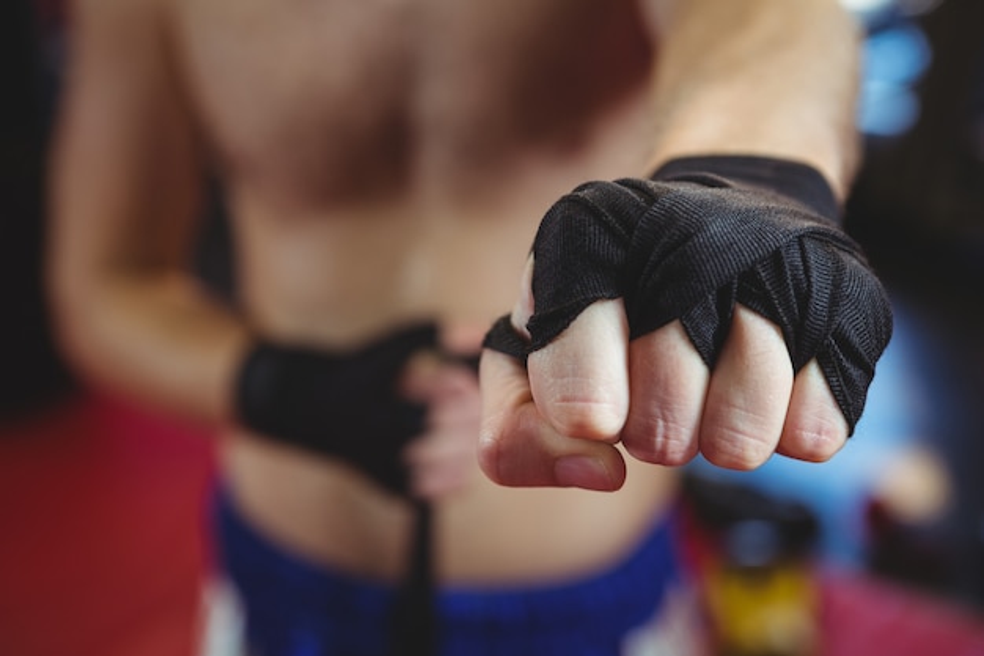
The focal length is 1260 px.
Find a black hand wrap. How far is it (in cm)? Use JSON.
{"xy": [715, 266], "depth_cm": 33.2}
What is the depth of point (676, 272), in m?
0.331
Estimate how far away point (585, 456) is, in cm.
33.3
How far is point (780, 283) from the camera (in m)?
0.335
